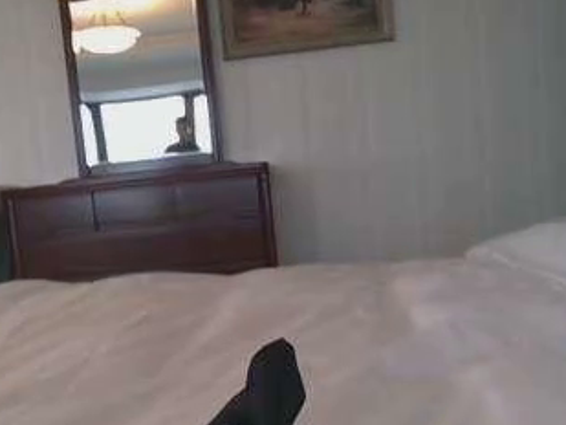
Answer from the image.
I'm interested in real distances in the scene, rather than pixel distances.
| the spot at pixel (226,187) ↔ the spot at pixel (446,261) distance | 171 cm |
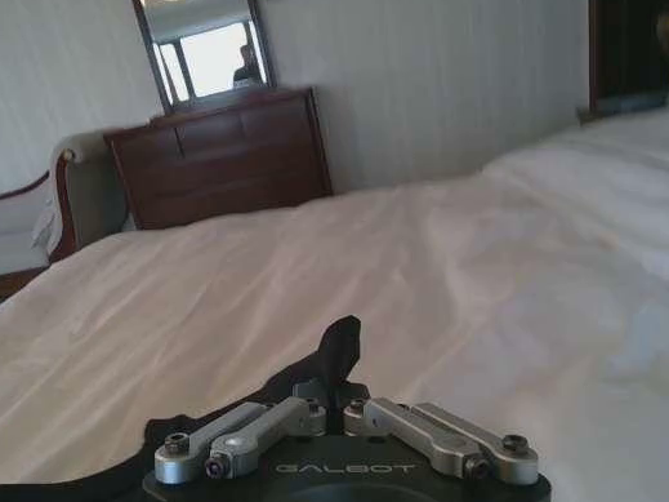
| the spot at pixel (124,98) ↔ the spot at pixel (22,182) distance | 93 cm |
